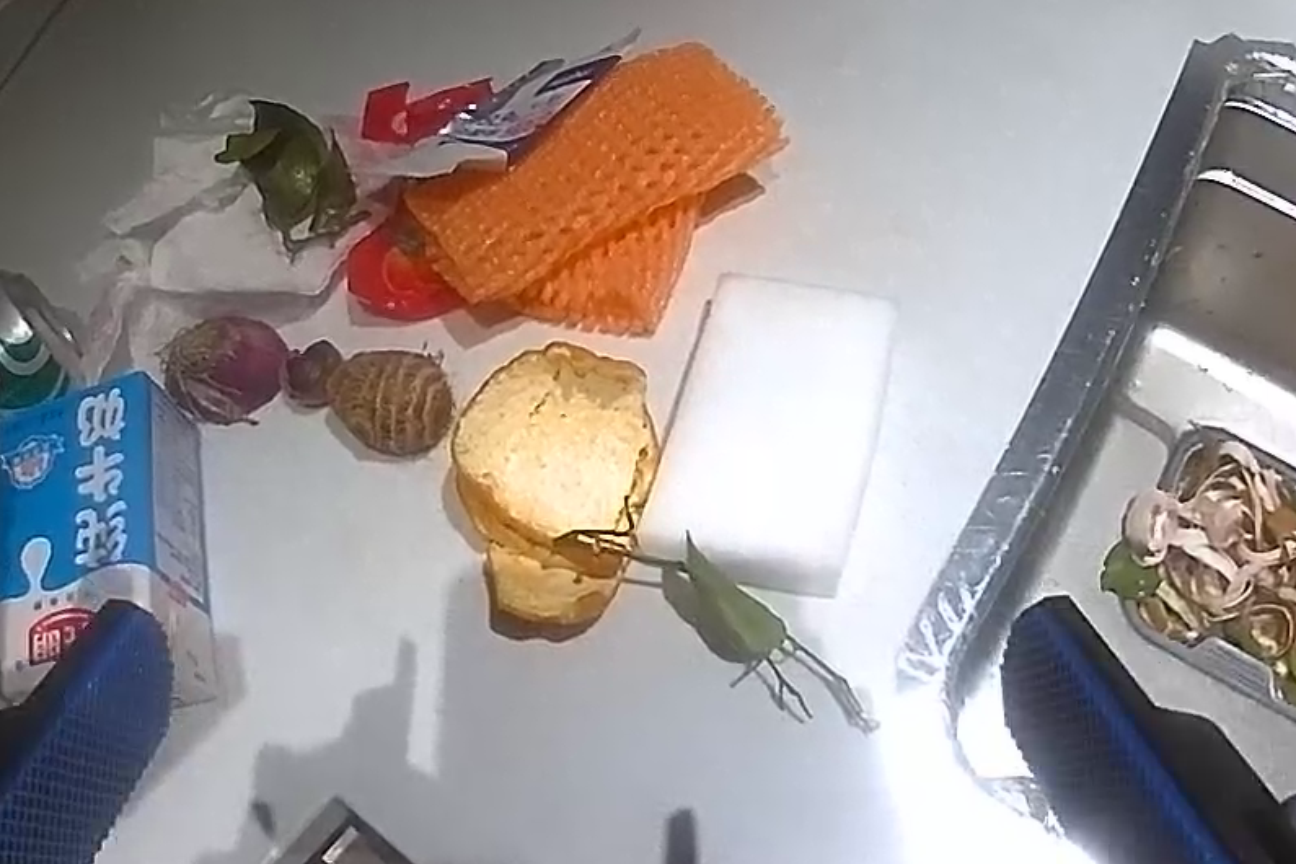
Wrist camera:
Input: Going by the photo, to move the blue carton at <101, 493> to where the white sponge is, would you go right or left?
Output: right
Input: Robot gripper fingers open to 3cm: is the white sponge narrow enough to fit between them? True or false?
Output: false
